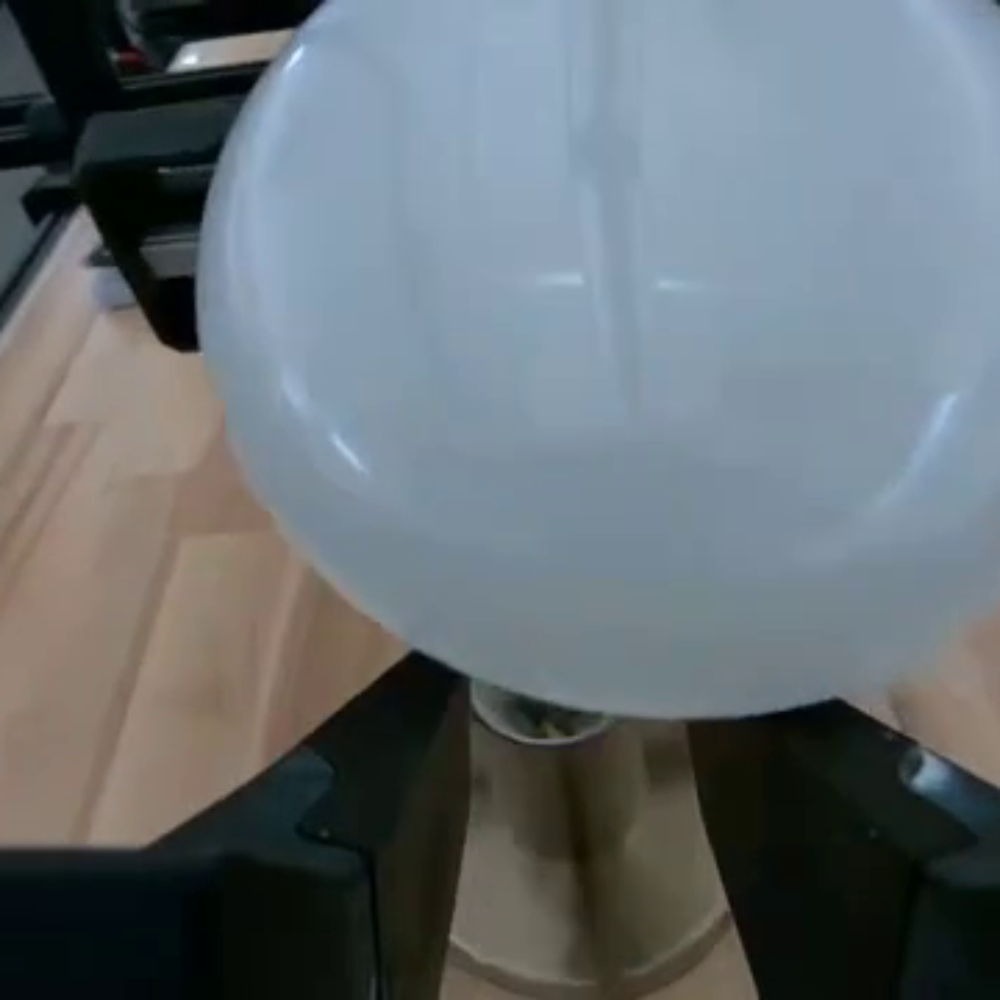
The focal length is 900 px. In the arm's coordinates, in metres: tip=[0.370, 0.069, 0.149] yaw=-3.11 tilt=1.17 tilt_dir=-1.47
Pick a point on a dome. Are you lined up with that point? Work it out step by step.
Dome: pixel (673, 331)
Where the gripper would land if lowered vertically: (582, 660)
Gap right in the image ≈ 0.012 m
Gap up in the image ≈ -0.004 m
Image right, in the arm's axes = (cos(yaw), sin(yaw)) = (cos(-3.11), sin(-3.11)) = (-1.000, -0.032)
Image up, in the arm's axes = (-sin(yaw), cos(yaw)) = (0.032, -1.000)
Move = gap right * image right + gap up * image up = 0.012 * (-1.000, -0.032) + (-0.004) * (0.032, -1.000) = (-0.012, 0.004) m
New position = tip + move = (0.370, 0.069) + (-0.012, 0.004) = (0.358, 0.073) m
Distance to move = sqrt((-0.012)^2 + 0.004^2) = 0.013 m
Lined up (within 0.02 m)? 0.013 < 0.02, so yes
